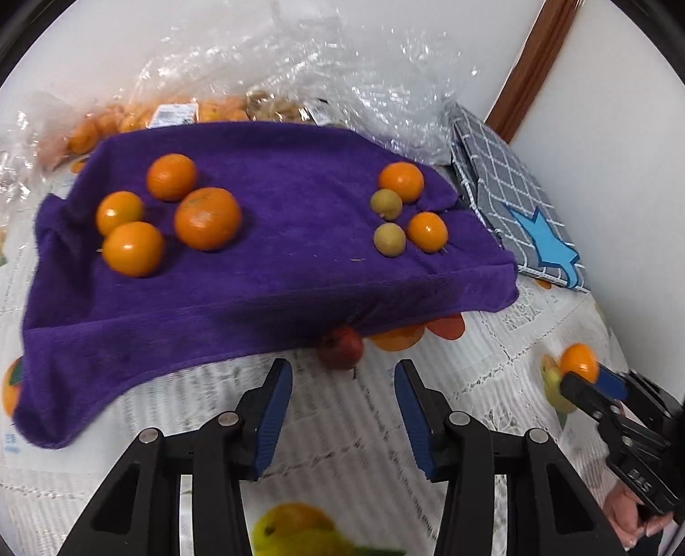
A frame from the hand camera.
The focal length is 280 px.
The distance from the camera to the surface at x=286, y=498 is 3.7 in.
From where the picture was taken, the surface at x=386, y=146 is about 10.8 in away.
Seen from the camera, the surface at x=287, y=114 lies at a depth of 10.9 in.
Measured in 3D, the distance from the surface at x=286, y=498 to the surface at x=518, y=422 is 6.4 in.
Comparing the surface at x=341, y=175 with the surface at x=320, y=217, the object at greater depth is the surface at x=341, y=175.
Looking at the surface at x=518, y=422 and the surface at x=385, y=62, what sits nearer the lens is the surface at x=518, y=422.
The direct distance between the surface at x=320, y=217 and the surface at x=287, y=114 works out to 6.4 in.
